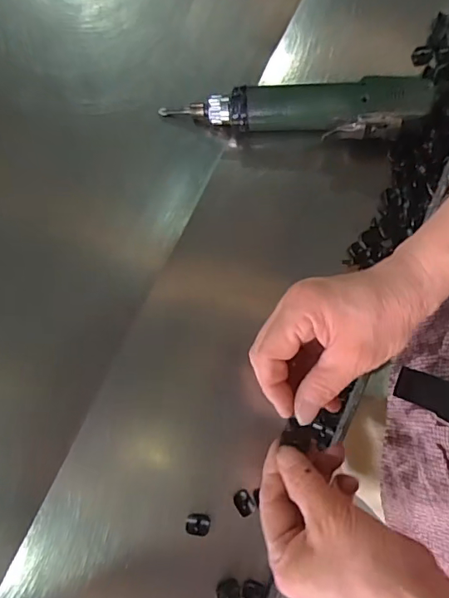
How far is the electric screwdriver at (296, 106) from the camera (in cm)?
44.8
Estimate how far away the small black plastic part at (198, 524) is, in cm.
39.7
